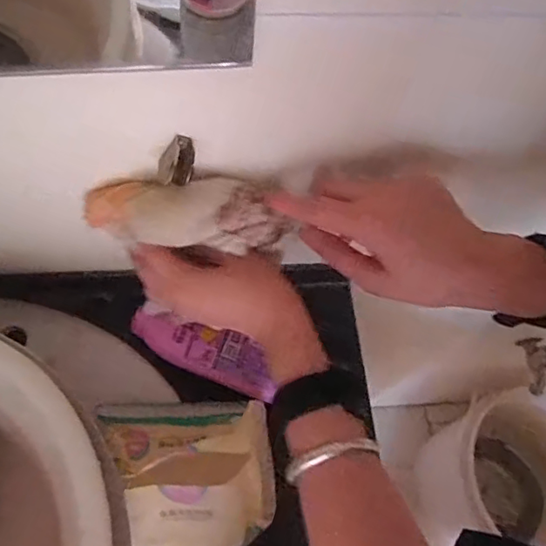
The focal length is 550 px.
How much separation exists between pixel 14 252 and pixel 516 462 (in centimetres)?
110.3

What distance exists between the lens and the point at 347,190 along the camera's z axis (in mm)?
358

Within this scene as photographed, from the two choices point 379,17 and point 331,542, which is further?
point 331,542

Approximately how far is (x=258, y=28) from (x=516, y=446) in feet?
3.861

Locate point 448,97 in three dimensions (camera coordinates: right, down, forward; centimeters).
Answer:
(10.9, -11.1, 34.8)

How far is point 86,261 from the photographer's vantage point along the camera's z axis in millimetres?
518

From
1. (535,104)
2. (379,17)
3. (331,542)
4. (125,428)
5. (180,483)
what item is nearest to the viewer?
(379,17)

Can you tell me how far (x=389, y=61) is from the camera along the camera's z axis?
0.306m

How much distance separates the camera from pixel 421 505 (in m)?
1.251

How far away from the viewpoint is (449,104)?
354 millimetres

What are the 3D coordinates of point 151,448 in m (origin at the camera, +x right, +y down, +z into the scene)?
(-0.105, 0.147, 0.471)

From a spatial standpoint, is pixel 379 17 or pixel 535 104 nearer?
pixel 379 17

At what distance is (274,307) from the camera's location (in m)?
0.386

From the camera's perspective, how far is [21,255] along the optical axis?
0.506m

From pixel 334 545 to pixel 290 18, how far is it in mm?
281

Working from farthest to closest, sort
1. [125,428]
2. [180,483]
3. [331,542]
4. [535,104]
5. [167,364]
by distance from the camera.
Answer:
[167,364] > [125,428] > [180,483] > [535,104] > [331,542]

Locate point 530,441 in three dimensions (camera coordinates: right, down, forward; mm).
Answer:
(528, 342, 1218)

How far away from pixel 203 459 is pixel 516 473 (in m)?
0.988

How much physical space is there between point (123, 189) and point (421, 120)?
0.209 metres

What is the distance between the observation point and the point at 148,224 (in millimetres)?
367

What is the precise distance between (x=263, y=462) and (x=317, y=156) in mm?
250

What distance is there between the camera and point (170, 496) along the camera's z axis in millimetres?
429

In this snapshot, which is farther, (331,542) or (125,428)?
(125,428)
